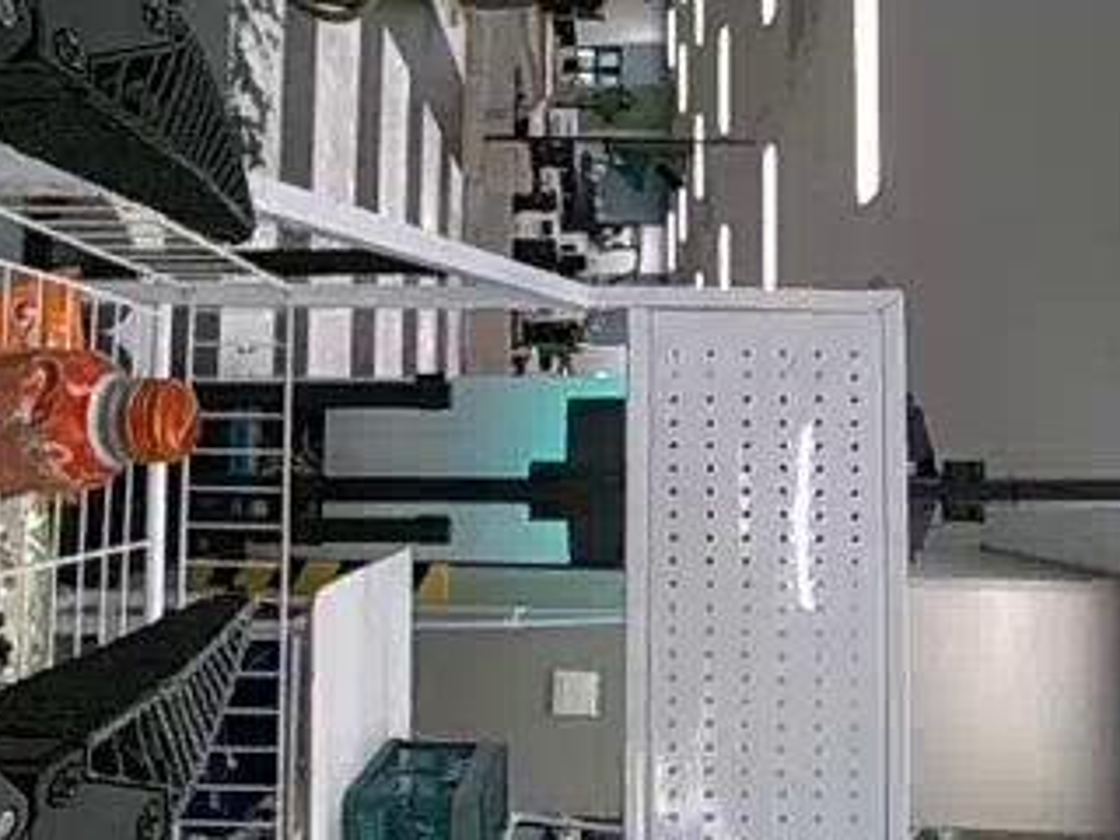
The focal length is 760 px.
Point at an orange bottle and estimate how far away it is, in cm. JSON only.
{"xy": [36, 421], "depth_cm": 31.1}
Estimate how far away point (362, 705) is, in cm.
137.5
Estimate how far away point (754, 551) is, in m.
0.521
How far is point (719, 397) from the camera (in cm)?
52.6
